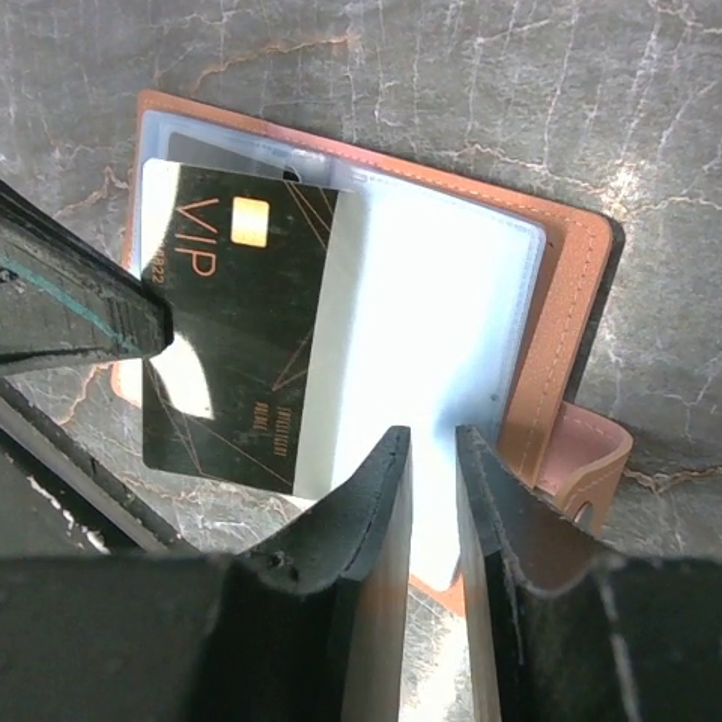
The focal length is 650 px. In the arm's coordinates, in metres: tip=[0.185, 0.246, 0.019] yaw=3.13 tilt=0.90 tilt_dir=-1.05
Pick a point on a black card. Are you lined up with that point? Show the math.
Black card: at (233, 269)
Going straight down, the gripper lands at: (450, 432)
Gap right in the picture ~ -0.054 m
Gap up in the picture ~ 0.039 m
Picture right, in the arm's axes = (cos(yaw), sin(yaw)) = (cos(3.13), sin(3.13)) = (-1.000, 0.012)
Picture up, in the arm's axes = (-sin(yaw), cos(yaw)) = (-0.012, -1.000)
Move = gap right * picture right + gap up * picture up = -0.054 * (-1.000, 0.012) + 0.039 * (-0.012, -1.000) = (0.054, -0.040) m
Target = tip + move = (0.185, 0.246) + (0.054, -0.040) = (0.239, 0.206) m
Length of the move = sqrt(0.054**2 + (-0.040)**2) = 0.067 m
Lined up (within 0.02 m)? 0.067 >= 0.02, so no
